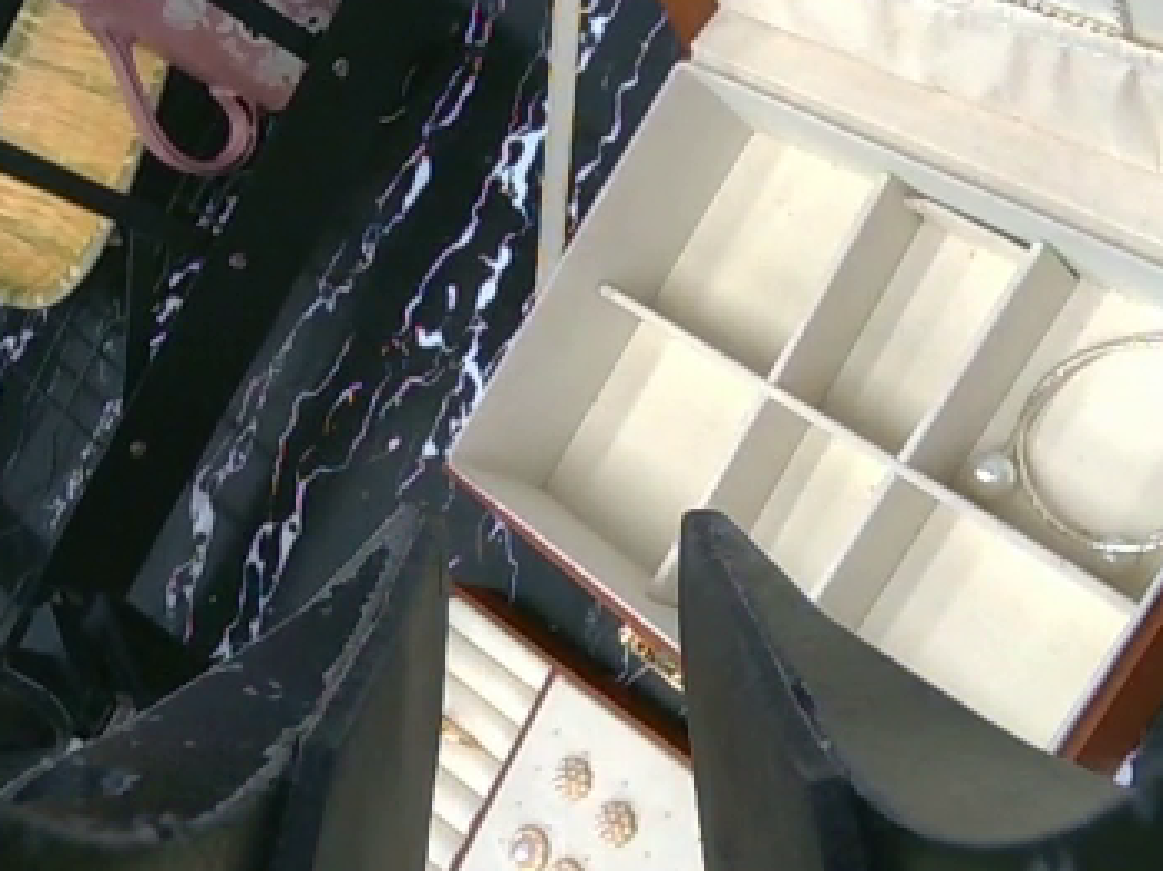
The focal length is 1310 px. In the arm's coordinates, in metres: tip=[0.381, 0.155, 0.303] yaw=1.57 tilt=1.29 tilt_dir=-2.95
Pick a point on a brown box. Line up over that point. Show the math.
Brown box: at (942, 157)
Going straight down, the gripper lands at: (1062, 704)
Gap right in the picture ≈ -0.013 m
Gap up in the picture ≈ 0.160 m
Picture right, in the arm's axes = (cos(yaw), sin(yaw)) = (cos(1.57), sin(1.57)) = (0.001, 1.000)
Picture up, in the arm's axes = (-sin(yaw), cos(yaw)) = (-1.000, 0.001)
Move = gap right * picture right + gap up * picture up = -0.013 * (0.001, 1.000) + 0.160 * (-1.000, 0.001) = (-0.160, -0.013) m
New position = tip + move = (0.381, 0.155) + (-0.160, -0.013) = (0.221, 0.142) m
Distance to move = sqrt((-0.160)^2 + (-0.013)^2) = 0.161 m
Already lined up (within 0.02 m)? 0.161 >= 0.02, so no
